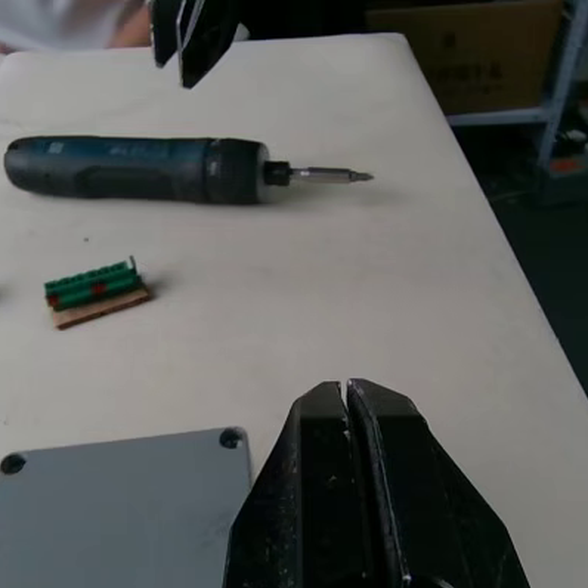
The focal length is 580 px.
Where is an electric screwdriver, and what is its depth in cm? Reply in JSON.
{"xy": [219, 170], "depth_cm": 34.3}
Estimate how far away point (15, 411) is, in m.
0.265
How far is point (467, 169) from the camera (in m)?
0.387
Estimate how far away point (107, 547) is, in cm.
16.0
